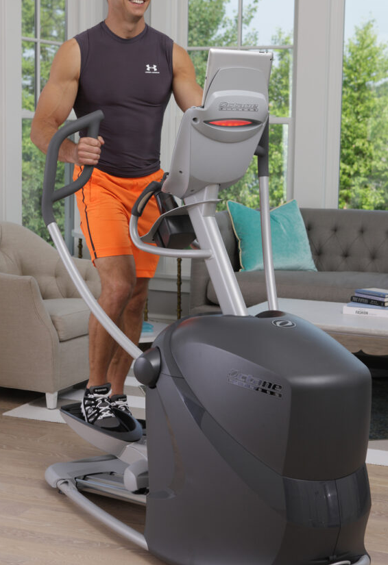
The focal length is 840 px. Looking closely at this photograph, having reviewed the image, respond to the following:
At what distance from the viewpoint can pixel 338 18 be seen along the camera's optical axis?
505cm

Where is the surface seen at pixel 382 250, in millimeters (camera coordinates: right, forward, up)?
(1065, 4769, 182)

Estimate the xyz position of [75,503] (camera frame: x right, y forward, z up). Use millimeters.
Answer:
(-355, 2552, -664)

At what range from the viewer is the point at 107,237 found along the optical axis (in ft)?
8.79

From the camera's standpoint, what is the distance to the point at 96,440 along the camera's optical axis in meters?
2.61

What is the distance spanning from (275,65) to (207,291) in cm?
162

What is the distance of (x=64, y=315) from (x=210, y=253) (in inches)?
60.4

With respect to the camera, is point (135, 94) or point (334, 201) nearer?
point (135, 94)

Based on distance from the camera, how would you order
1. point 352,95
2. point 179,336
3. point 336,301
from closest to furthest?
point 179,336, point 336,301, point 352,95

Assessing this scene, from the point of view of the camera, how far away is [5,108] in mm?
4397

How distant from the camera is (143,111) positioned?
9.17ft

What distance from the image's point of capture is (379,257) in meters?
4.78

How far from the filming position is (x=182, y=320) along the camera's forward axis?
213 centimetres

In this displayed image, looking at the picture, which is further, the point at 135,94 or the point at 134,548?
the point at 135,94

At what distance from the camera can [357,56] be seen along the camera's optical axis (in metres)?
5.10

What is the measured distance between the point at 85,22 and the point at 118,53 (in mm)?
2596

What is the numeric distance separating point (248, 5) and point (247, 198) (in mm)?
1198

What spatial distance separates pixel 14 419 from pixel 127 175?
122 centimetres

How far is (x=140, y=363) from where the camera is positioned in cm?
210

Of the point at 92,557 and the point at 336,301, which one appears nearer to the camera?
the point at 92,557

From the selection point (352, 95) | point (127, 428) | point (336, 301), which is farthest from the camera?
point (352, 95)

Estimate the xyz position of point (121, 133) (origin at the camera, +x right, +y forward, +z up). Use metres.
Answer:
(-0.24, 2.77, 0.49)

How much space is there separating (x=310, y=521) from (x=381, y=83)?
3.72 metres
